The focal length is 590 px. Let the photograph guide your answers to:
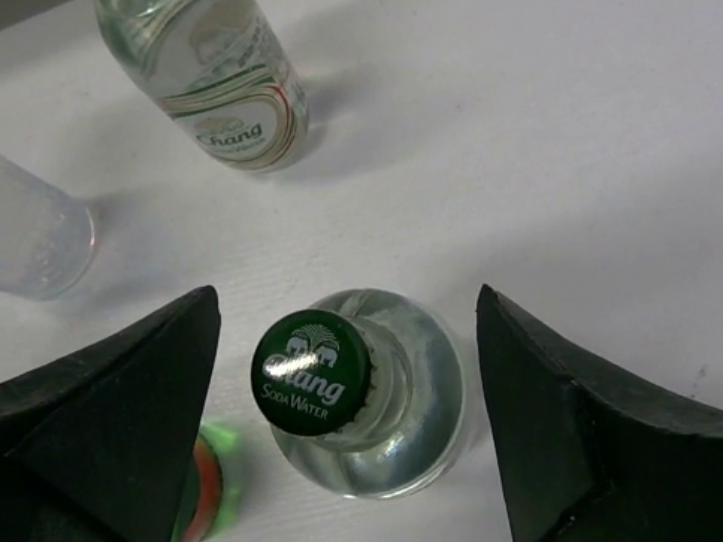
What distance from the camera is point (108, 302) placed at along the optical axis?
0.334 metres

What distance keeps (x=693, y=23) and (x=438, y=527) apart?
286 millimetres

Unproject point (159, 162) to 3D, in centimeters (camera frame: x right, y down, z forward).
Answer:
(-12.2, -6.6, 35.1)

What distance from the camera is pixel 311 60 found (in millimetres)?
347

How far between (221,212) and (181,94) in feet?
0.320

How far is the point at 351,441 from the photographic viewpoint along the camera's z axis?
0.453 feet

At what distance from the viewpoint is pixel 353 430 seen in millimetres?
130

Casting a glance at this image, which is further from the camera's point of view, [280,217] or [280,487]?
[280,217]

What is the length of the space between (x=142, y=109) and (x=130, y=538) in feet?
1.045

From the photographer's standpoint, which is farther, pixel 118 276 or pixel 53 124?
pixel 53 124

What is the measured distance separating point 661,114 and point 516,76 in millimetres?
77

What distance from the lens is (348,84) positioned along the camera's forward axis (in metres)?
0.336

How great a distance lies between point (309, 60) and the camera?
1.138 feet

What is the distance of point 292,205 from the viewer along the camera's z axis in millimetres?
324

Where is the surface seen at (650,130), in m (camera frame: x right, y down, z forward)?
(0.147, -0.071, 0.291)

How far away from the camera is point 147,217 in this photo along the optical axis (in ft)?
1.125

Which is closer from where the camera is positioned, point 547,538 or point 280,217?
point 547,538

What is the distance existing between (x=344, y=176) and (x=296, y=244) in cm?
4.5

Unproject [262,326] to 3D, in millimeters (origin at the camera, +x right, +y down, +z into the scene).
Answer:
(-52, 28, 309)

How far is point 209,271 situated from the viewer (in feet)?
1.065

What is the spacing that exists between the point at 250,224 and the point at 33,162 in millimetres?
162

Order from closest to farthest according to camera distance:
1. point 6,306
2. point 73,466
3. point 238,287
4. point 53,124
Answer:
point 73,466
point 238,287
point 6,306
point 53,124

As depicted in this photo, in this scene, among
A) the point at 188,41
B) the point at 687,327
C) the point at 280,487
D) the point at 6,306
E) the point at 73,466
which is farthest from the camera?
the point at 6,306
